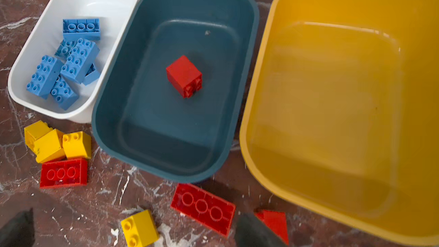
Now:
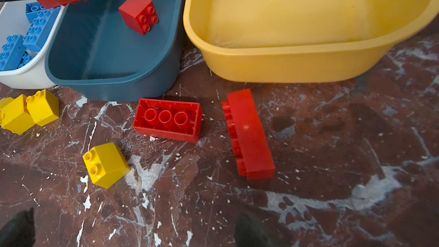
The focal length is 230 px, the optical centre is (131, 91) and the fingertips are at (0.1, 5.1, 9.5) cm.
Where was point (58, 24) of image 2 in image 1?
[105, 77]
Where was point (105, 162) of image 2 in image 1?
[141, 234]
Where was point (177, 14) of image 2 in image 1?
[235, 126]
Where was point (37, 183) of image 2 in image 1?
[68, 221]
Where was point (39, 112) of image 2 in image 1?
[74, 153]
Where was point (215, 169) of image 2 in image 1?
out of view
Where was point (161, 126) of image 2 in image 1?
[196, 214]
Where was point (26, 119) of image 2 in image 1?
[59, 154]
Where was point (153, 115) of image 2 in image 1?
[190, 201]
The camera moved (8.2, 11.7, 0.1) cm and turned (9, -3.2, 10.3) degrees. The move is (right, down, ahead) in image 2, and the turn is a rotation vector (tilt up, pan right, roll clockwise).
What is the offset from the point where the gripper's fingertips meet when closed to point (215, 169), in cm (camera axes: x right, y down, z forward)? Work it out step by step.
Match in image 1: out of view, so can't triangulate
Estimated depth ~ 20.9 cm
Right of the camera ~ 7.6 cm
Down from the camera ~ 6.6 cm
Offset = (right, down, depth) - fingertips = (7.6, 6.6, 20.9) - (0.1, 5.1, 9.5) = (7.5, 1.5, 11.4) cm
Is that point where the fingertips would close? no
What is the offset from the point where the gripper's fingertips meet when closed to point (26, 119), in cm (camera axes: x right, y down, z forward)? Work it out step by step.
Match in image 1: (59, 154)
Lens distortion: small
With the camera's turn undone = (59, 154) rotated by (-9, 3.2, -10.3) degrees = (85, 205)
Disparity in y = 205 - 119 = 86 px
Pixels from centre = 205 - 91 = 114 px
Depth = (focal length * move down - pixels from centre * move ahead) / disparity = (230 * 11.7 - 114 * 0.1) / 86 = (2691 - 11.4) / 86 = 2679.6 / 86 = 31.2 cm
Right of the camera ~ -14.3 cm
Down from the camera ~ 3.6 cm
Offset = (right, down, depth) - fingertips = (-14.3, 3.6, 31.2) - (0.1, 5.1, 9.5) = (-14.4, -1.5, 21.7) cm
Is that point where the fingertips would close? no
